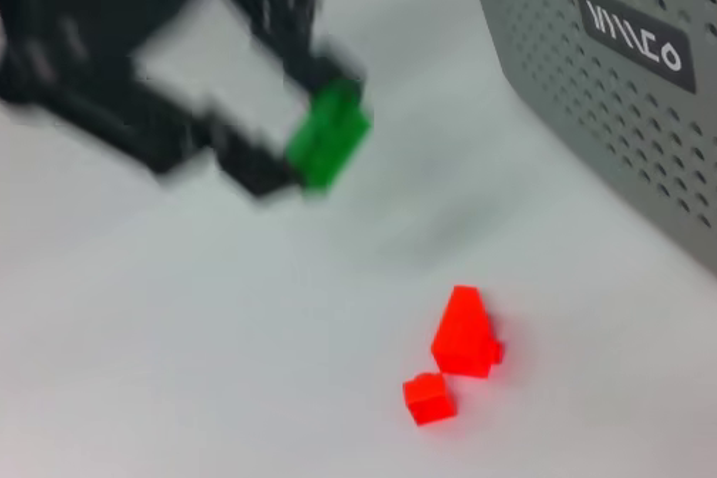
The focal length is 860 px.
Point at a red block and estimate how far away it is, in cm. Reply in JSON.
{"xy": [428, 399], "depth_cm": 30.5}
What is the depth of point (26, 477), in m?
0.367
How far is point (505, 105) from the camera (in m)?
0.419
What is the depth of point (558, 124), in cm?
37.0
